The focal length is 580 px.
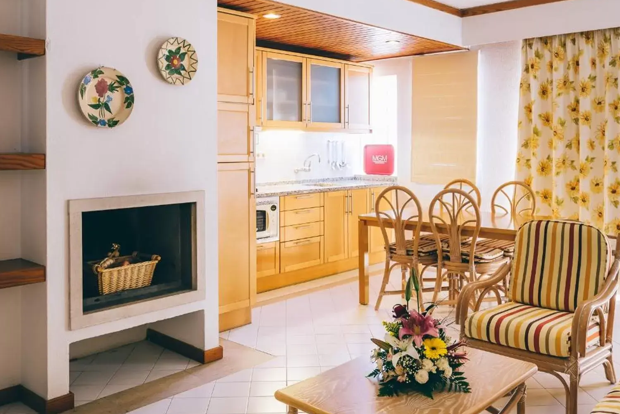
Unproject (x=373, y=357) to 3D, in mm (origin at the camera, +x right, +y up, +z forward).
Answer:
(238, -558, 2197)

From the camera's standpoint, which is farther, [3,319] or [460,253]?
[460,253]

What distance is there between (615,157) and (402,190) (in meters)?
1.93

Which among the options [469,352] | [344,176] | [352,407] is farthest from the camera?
[344,176]

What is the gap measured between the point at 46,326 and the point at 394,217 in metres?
2.73

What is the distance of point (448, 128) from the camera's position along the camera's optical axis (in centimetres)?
584

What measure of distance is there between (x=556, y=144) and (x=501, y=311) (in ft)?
8.57

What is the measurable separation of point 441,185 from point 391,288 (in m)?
1.38

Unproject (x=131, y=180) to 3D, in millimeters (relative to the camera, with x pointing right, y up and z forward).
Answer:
(-936, 140, 3041)

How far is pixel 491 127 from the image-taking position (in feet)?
18.2

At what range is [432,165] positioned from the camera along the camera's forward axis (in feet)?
19.7

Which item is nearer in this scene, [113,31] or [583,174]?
[113,31]

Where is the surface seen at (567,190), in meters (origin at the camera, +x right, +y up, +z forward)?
(2.24, 0.15, 4.99)

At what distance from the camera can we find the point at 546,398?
294cm

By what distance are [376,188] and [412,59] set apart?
144 cm

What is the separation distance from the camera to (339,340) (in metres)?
3.82

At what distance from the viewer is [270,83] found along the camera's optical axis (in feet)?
17.1

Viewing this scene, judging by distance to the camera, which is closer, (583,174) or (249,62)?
(249,62)

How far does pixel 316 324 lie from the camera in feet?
13.7

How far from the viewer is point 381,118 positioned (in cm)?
673

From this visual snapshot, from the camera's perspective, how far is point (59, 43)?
271 cm

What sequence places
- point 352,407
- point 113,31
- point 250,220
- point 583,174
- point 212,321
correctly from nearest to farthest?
point 352,407, point 113,31, point 212,321, point 250,220, point 583,174

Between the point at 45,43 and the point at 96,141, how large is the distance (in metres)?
0.51
